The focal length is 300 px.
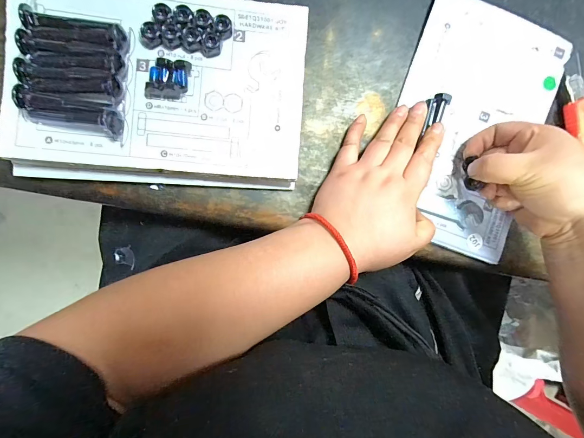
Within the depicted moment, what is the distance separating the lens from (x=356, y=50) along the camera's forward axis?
29.4 centimetres

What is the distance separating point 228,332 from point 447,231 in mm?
228

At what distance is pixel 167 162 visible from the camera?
0.839 ft

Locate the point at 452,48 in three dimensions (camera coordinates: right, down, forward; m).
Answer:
(0.158, -0.168, 0.299)

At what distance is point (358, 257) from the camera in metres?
0.241

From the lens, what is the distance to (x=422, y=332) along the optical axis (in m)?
0.293

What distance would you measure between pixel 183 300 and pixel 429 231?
20.9 cm

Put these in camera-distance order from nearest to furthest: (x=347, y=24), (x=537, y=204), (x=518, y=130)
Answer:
(x=537, y=204)
(x=518, y=130)
(x=347, y=24)

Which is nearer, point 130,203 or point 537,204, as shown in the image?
point 537,204

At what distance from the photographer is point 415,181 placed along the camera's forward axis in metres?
0.262

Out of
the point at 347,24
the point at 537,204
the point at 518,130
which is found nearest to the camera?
the point at 537,204

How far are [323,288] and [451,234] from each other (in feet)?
0.507

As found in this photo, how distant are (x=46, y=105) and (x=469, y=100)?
375 millimetres

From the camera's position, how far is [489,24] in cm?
30.0

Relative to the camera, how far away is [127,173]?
26.7 cm

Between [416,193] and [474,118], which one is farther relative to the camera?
[474,118]

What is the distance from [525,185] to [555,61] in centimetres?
17.1

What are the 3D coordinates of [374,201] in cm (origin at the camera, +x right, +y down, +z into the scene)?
(6.9, -1.4, 25.3)

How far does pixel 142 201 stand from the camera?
0.918ft

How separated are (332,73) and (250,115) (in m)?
0.095

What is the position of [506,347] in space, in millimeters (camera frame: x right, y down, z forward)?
(428, 255, 603)

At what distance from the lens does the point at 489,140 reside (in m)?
0.285

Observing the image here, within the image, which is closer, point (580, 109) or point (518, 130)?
point (518, 130)
